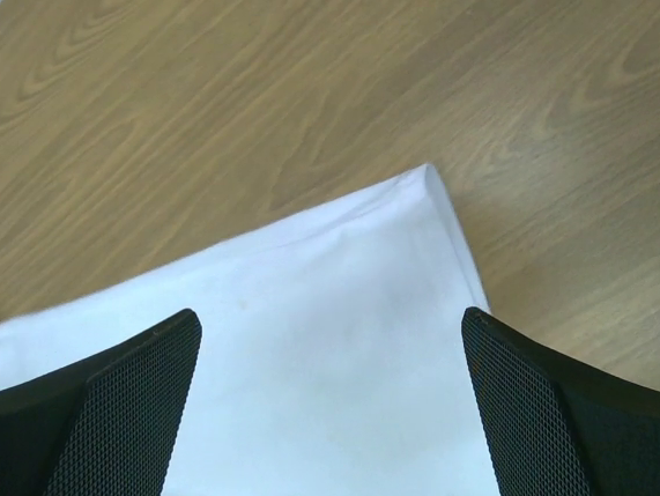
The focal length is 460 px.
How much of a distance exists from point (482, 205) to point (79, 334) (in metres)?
0.30

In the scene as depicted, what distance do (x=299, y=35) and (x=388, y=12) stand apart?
5.5 cm

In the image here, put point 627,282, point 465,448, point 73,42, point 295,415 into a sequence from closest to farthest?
point 627,282 < point 465,448 < point 295,415 < point 73,42

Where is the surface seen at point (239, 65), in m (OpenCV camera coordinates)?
(-0.056, -0.114, 0.288)

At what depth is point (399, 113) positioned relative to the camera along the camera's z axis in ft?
0.86

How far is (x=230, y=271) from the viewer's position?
0.980 ft

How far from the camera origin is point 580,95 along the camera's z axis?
23.4cm

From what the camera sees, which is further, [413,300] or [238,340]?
[238,340]

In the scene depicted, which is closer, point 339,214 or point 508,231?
point 508,231

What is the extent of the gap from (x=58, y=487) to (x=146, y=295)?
255mm

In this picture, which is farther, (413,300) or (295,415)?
(295,415)

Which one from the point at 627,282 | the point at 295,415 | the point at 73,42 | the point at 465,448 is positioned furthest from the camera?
the point at 73,42

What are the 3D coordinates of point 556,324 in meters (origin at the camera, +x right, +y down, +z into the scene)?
(0.125, 0.042, 0.243)

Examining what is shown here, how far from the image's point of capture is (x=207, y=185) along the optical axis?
300 millimetres

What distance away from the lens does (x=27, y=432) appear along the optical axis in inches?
2.77

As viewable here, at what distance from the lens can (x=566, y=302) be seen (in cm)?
24.1

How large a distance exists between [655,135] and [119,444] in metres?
0.27

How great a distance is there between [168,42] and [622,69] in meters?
0.27

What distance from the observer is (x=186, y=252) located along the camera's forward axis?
307 mm

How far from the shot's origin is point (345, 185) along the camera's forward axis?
273 mm

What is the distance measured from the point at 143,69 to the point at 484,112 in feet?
0.73

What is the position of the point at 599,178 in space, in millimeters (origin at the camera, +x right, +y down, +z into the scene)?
(142, -37, 233)

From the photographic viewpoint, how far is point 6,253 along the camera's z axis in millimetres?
354
